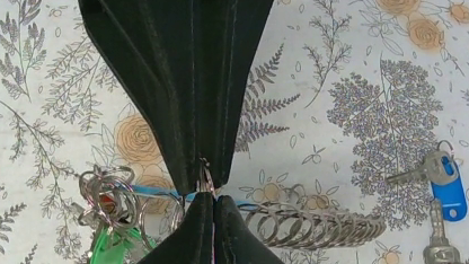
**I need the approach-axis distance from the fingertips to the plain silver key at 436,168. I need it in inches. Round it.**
I'd say 4 in.

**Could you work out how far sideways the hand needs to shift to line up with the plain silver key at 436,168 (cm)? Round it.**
About 16 cm to the right, I think.

